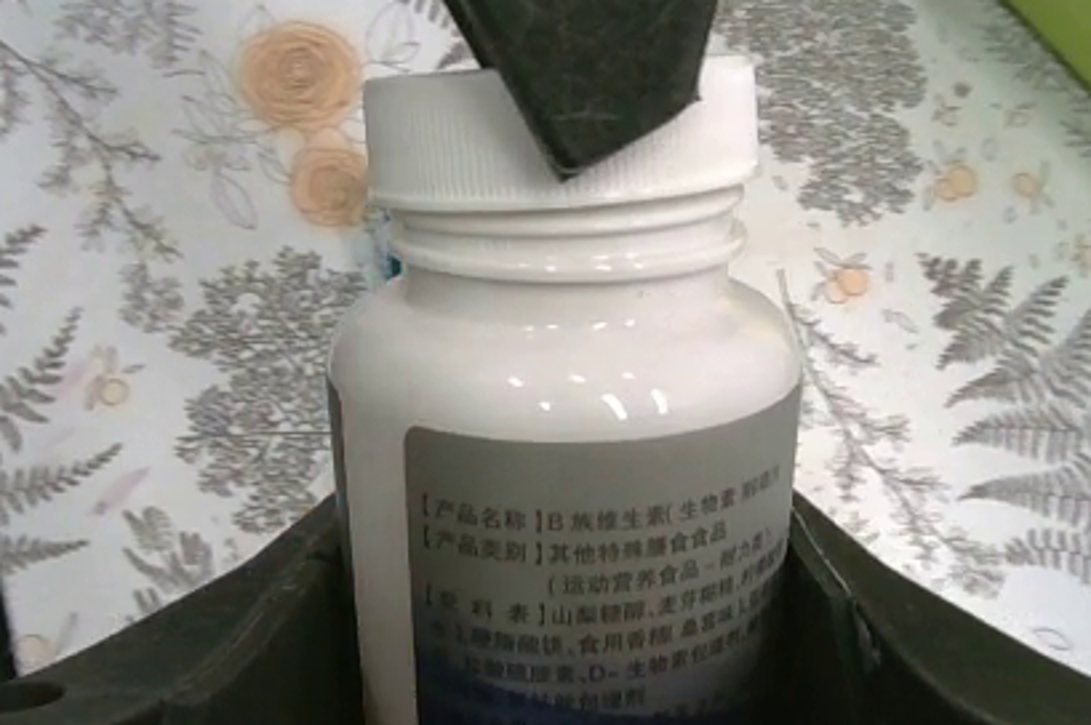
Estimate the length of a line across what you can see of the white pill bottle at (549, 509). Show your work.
True size ≈ 4.6 cm
Opposite edges: (344, 521), (794, 495)
Apparent size = √((794 − 344)² + (521 − 495)²) = 451 px
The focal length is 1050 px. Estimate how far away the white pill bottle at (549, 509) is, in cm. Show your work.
Distance = focal length × true size / apparent size = 1050 × 4.6 / 451 = 10.7 cm
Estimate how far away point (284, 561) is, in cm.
11.0
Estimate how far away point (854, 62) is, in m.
0.372
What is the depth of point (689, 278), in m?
0.098
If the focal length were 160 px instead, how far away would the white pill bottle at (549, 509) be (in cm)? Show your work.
Distance = focal length × true size / apparent size = 160 × 4.6 / 451 = 1.6 cm
